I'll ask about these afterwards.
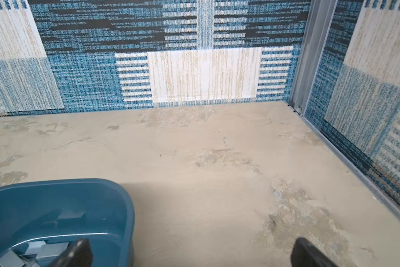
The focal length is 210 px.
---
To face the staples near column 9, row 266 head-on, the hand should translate 170mm left and 104mm down.
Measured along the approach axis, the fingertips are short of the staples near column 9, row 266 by 61mm.
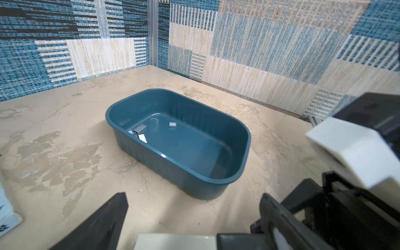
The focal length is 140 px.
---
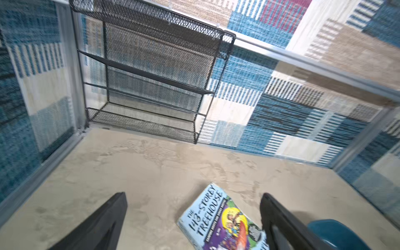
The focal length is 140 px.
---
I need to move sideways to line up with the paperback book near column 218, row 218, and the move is 64mm right.
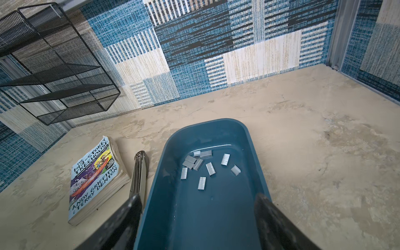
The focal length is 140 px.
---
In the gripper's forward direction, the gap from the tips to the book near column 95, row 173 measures 205mm.
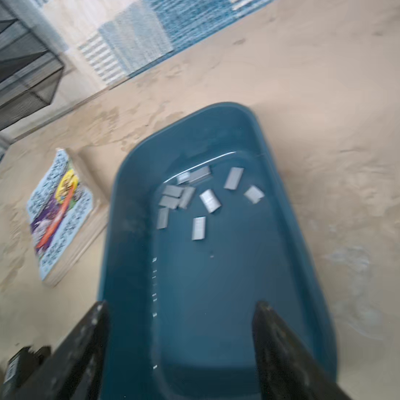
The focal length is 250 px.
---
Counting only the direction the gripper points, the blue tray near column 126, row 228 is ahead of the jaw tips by 151mm.
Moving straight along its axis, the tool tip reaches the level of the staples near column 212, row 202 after 169mm.
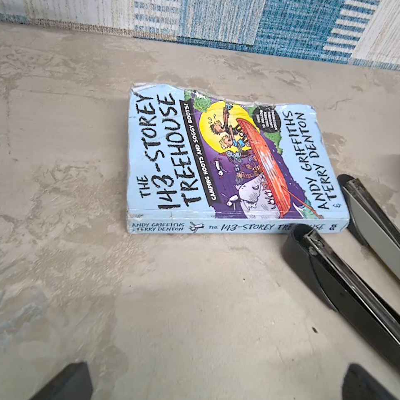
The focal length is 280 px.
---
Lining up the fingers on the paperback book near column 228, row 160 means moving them 16mm right and 19mm up.
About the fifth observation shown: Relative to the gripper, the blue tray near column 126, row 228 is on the left.
